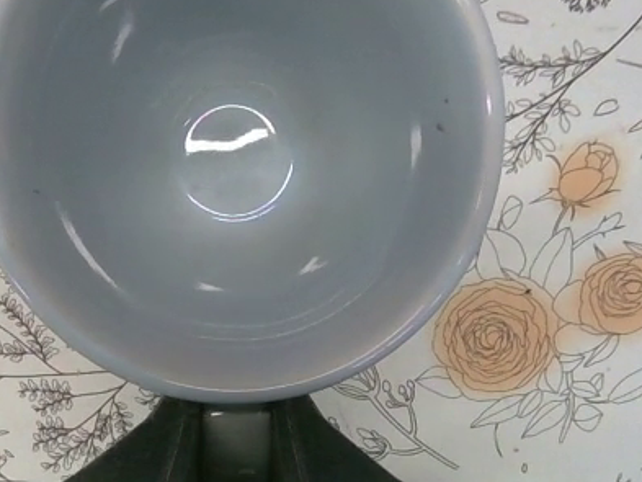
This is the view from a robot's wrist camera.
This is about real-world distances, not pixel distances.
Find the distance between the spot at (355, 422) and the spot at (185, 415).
117 mm
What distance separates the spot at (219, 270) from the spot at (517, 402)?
129 mm
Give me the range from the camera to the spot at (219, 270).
129 mm
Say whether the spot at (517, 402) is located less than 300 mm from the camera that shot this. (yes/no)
Yes
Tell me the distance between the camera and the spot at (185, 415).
106 mm
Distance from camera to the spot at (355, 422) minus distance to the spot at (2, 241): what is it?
111 mm
